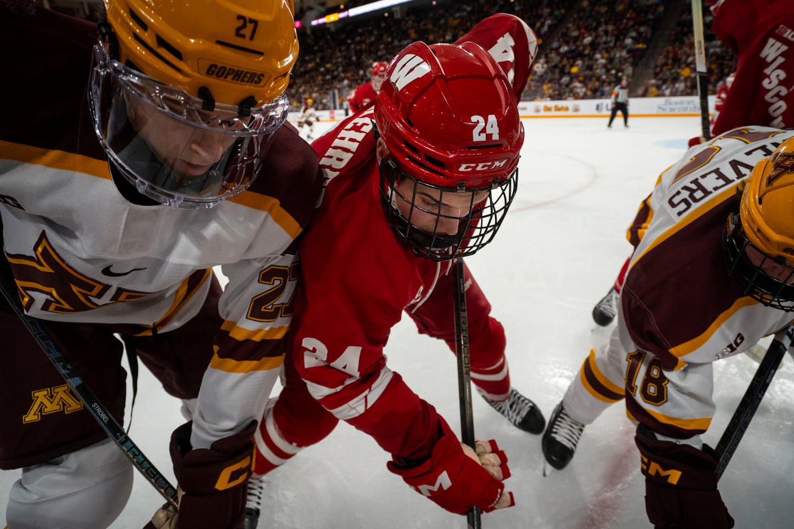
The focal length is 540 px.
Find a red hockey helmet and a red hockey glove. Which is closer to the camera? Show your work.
Red hockey helmet: pixel (447, 145), depth ~ 79.6 cm
Red hockey glove: pixel (460, 476), depth ~ 95.0 cm
Depths: 79.6 < 95.0
Answer: red hockey helmet
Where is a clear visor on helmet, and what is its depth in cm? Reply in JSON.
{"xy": [178, 136], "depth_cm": 70.1}
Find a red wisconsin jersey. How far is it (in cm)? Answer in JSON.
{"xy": [382, 291], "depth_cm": 88.1}
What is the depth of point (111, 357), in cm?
103.0
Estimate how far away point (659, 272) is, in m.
0.980
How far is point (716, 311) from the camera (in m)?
0.947
